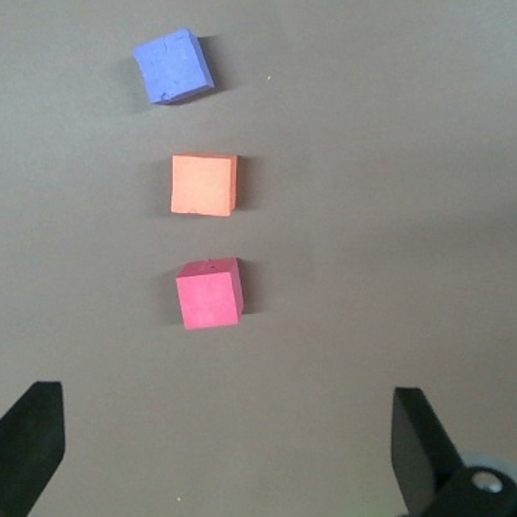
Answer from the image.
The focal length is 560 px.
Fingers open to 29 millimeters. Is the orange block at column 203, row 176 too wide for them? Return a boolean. True
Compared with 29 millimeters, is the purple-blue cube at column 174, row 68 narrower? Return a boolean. False
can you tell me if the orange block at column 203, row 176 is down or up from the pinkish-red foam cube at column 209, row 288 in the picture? up
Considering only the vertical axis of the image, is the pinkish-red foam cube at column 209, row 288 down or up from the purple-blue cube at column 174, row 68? down
